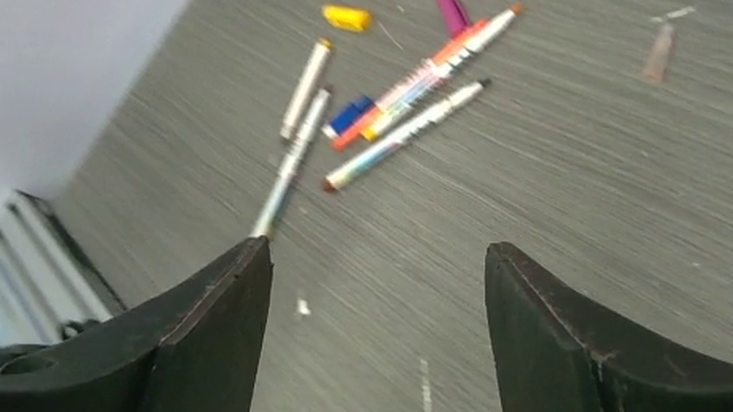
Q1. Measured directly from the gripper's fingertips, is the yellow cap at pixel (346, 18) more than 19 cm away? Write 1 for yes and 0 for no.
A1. 1

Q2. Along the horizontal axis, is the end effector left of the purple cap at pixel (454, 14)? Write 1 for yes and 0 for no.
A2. 1

